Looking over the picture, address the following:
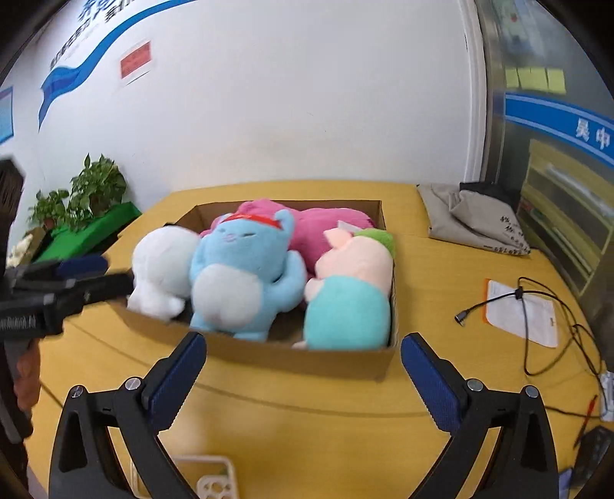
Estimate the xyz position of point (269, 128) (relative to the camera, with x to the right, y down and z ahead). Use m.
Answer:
(-0.123, -0.500, 0.758)

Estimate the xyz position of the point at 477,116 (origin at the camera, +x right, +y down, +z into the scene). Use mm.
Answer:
(634, -538, 550)

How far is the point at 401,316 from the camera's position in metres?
0.33

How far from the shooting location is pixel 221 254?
0.942 feet

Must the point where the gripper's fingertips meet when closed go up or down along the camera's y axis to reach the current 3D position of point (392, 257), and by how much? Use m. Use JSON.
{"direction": "up", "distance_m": 0.045}

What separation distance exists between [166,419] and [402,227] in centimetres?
57.6

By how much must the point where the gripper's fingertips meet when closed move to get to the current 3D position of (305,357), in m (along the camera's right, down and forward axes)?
(0.002, 0.062, 0.108)

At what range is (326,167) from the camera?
824 mm

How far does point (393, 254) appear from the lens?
0.966 ft

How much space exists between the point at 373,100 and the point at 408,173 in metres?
0.30

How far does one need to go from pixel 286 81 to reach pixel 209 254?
707 millimetres

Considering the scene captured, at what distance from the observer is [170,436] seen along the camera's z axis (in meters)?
0.20

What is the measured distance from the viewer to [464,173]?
0.71 m

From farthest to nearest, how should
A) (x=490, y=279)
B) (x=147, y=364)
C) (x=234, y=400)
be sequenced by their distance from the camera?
(x=490, y=279) > (x=147, y=364) > (x=234, y=400)

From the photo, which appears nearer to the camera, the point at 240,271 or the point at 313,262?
the point at 240,271

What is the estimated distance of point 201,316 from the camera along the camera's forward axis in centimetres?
29.4

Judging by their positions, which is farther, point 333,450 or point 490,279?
point 490,279

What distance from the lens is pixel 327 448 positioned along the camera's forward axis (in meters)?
0.20

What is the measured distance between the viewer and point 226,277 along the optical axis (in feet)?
0.91

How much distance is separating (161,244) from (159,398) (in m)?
0.32

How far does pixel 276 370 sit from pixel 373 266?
7.01 inches

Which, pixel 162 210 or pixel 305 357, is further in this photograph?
pixel 162 210

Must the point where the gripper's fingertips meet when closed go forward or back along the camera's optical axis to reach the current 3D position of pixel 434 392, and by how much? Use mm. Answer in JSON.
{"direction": "back", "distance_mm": 59}

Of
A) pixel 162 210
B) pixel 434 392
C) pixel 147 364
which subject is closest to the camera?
pixel 434 392

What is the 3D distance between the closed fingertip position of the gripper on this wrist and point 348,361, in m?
0.13

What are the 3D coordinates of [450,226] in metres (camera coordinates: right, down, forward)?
(0.348, -0.089, 0.474)

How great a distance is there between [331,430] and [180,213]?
2.571 feet
